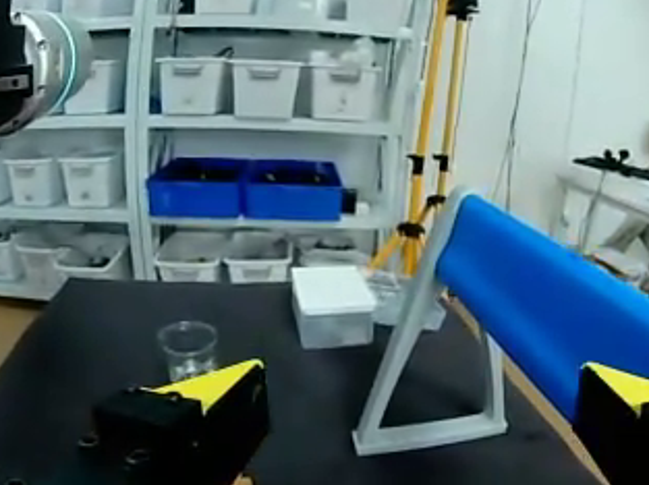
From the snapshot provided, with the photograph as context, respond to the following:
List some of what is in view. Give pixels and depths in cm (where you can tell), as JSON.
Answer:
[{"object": "white box", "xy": [330, 301], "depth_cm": 58.9}, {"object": "small glass beaker", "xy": [185, 345]}]

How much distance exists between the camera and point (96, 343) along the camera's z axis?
56.0cm

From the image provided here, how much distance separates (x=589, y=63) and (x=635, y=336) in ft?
9.614

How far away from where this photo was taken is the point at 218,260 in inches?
79.28

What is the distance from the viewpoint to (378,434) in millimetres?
415

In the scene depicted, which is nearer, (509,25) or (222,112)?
(222,112)

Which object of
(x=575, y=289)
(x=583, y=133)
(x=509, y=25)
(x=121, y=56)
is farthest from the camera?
(x=583, y=133)

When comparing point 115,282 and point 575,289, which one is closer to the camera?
point 575,289

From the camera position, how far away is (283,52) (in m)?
2.036

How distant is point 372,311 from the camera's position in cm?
58.8

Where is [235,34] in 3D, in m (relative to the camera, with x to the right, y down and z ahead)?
(-0.488, -1.010, 1.980)

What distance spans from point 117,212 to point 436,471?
182.2cm

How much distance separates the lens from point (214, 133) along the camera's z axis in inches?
88.61

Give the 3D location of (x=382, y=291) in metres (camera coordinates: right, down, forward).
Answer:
(0.093, 0.079, 0.703)

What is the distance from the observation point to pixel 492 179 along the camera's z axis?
248.7 centimetres

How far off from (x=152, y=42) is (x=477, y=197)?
1.758 meters

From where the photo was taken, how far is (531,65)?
2.280 meters

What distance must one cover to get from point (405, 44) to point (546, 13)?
109.1cm
